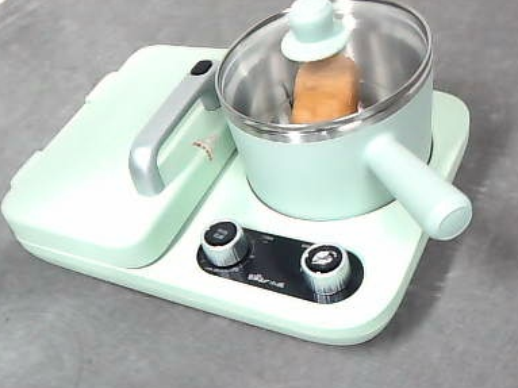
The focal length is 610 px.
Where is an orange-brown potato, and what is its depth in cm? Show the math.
Location: (327, 84)
Endpoints: (294, 88), (357, 88)
Size in pixels = 357 − 294 = 63 px
Real size ≈ 4.6 cm
Distance = focal length × real size ÷ size in pixels = 610 × 4.6 ÷ 63 = 44.5 cm
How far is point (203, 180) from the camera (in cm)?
51.7
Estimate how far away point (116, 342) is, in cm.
52.2
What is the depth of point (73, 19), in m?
0.93
